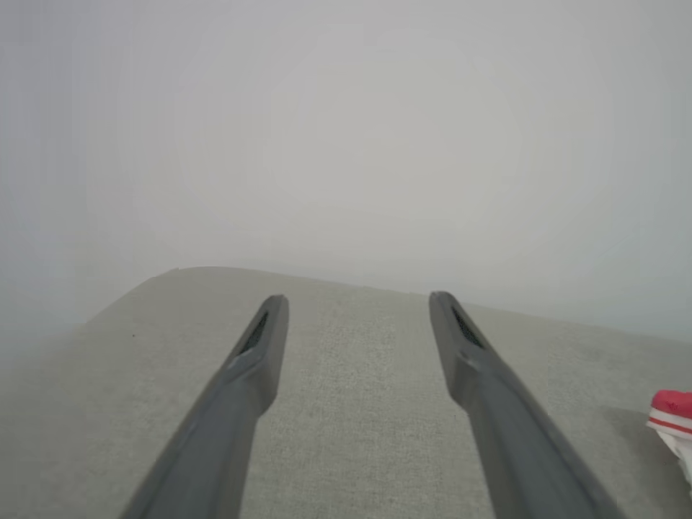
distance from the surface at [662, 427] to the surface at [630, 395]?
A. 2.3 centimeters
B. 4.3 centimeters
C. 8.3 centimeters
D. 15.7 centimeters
C.
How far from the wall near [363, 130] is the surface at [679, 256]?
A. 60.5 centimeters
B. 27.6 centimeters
A.
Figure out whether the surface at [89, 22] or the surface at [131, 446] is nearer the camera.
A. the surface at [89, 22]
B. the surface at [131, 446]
B.
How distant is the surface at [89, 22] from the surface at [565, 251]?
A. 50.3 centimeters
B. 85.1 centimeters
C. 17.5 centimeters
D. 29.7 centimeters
B.
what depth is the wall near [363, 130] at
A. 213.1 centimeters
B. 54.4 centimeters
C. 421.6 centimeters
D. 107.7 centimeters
B.
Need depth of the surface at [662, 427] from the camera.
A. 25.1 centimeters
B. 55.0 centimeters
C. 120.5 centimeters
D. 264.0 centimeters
A.
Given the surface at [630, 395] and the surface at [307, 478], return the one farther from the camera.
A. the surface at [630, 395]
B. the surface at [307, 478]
A.
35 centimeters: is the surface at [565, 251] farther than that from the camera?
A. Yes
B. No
A.
